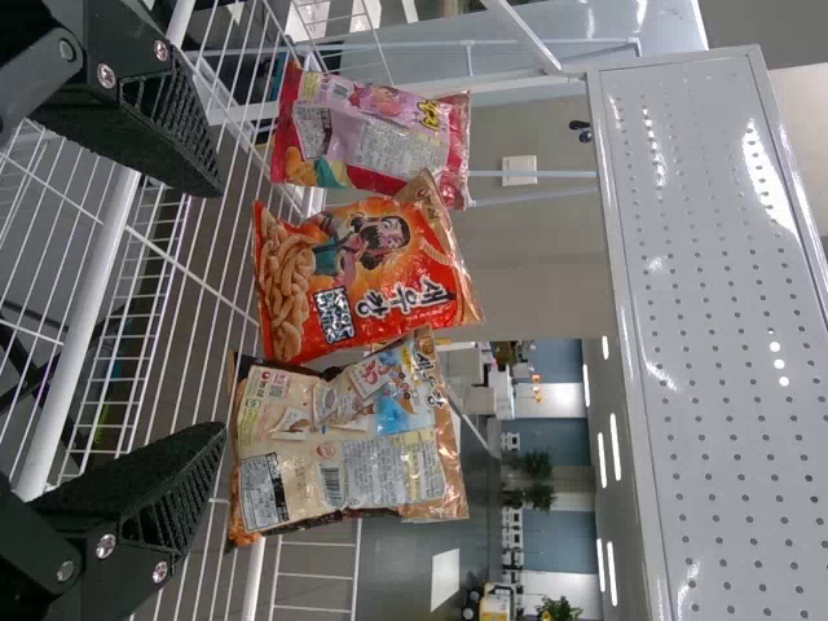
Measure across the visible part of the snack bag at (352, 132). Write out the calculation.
Real span: about 21.1 cm
Endpoints: (278, 121), (468, 150)
Apparent span = sqrt((468 - 278)^2 + (150 - 121)^2) = 192 px
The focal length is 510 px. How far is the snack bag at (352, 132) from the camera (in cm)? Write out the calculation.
Distance from the camera = focal length * real span / apparent span = 510 * 21.1 / 192 = 56.0 cm
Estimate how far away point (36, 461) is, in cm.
26.8
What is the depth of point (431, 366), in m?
0.464
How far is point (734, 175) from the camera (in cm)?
52.1
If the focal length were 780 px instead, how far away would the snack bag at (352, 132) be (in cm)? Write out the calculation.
Distance from the camera = focal length * real span / apparent span = 780 * 21.1 / 192 = 85.7 cm
